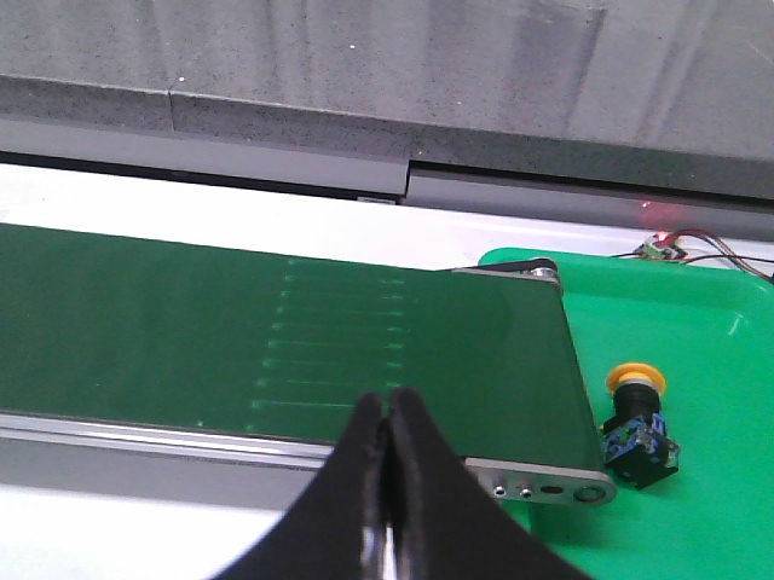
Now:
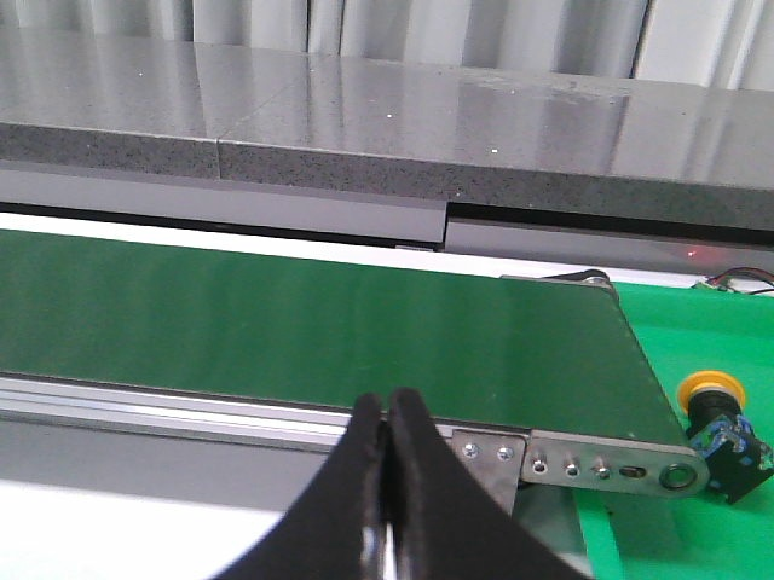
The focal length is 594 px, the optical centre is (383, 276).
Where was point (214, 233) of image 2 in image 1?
[172, 183]
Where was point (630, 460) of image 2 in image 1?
[549, 483]
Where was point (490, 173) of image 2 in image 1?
[452, 133]
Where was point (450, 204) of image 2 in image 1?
[412, 162]
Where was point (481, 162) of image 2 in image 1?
[445, 120]
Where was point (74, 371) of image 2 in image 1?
[44, 403]
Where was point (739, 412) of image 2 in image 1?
[657, 406]
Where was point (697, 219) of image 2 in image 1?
[652, 181]
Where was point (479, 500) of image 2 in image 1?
on the gripper
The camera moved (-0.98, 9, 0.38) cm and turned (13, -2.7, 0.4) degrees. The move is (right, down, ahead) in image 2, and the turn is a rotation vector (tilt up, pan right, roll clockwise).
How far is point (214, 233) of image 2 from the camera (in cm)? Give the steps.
In image 1: (172, 183)
Lens distortion: small
With the camera's turn undone = (172, 183) rotated by (-13, 2.7, -0.4) degrees = (205, 320)
Disparity in y = 320 - 233 = 87 px
Pixels from centre = 320 - 276 = 44 px
Depth = (focal length × move down - pixels from centre × move ahead) / disparity = (594 × 9 - 44 × 0.38) / 87 = (5346 - 16.72) / 87 = 5329.28 / 87 = 61.3 cm
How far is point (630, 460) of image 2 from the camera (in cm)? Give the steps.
In image 1: (549, 483)
Lens distortion: small
With the camera's turn undone = (549, 483) rotated by (-13, 2.7, -0.4) degrees = (603, 654)
Disparity in y = 654 - 460 = 194 px
Pixels from centre = 654 - 276 = 378 px
Depth = (focal length × move down - pixels from centre × move ahead) / disparity = (594 × 9 - 378 × 0.38) / 194 = (5346 - 143.64) / 194 = 5202.36 / 194 = 26.8 cm
